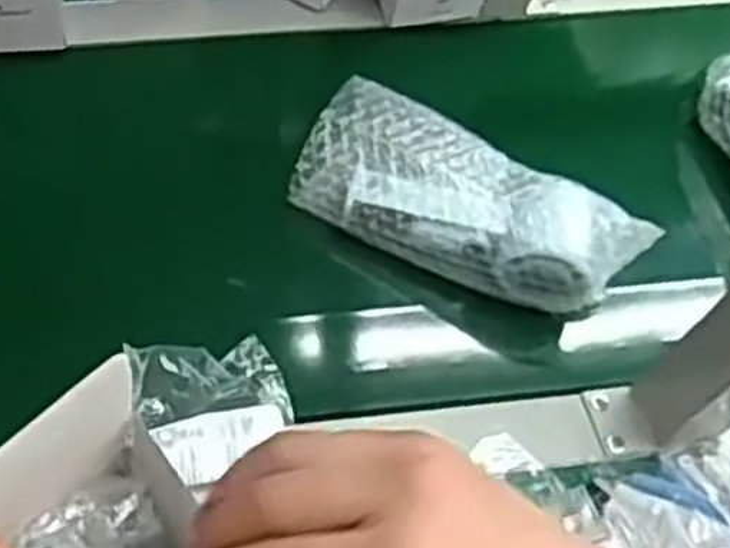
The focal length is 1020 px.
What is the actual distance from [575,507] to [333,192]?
22.8 cm

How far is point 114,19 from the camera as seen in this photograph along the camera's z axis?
2.448ft

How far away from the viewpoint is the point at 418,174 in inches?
25.85

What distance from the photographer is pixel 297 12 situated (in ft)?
2.523

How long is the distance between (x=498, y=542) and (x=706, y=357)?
33.6cm

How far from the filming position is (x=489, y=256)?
656 mm

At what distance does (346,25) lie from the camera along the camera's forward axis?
0.777 meters

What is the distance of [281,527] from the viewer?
0.980 ft

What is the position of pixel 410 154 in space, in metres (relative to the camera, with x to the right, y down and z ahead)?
(0.026, -0.077, 0.659)

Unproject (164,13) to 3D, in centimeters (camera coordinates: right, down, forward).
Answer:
(-15.4, -20.1, 76.1)

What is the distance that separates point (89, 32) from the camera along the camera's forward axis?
741 millimetres

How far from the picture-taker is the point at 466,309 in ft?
2.343

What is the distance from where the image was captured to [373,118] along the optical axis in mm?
669

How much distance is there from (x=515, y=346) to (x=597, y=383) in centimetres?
5.7

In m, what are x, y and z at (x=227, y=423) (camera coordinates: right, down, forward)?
(-0.079, 0.083, 0.582)

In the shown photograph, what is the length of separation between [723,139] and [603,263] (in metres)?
0.180
